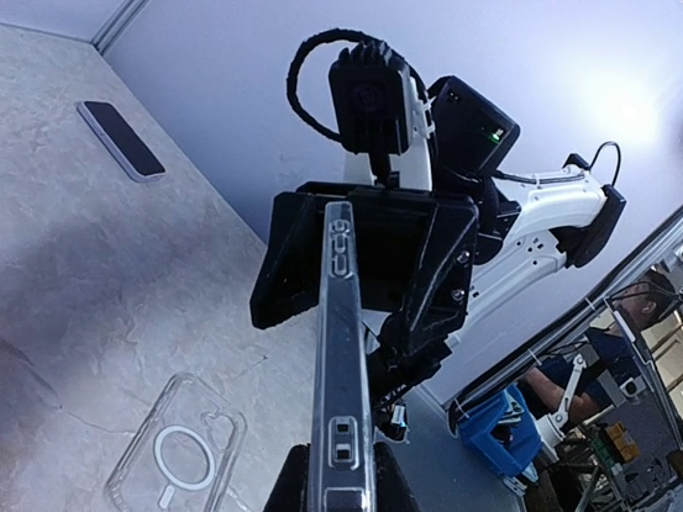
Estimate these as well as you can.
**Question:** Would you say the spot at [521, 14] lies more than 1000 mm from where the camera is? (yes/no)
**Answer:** no

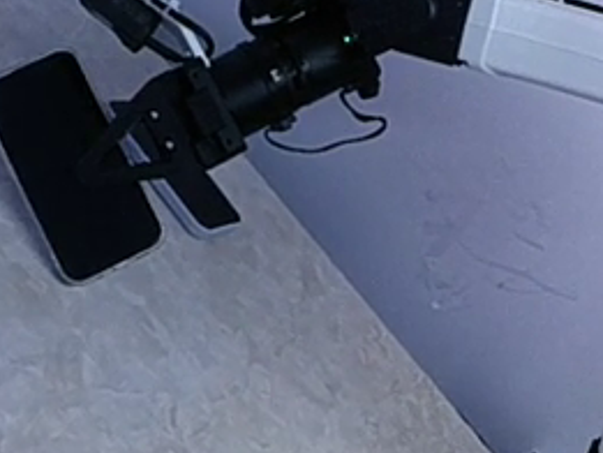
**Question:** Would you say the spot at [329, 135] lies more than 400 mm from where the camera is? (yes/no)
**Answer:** yes

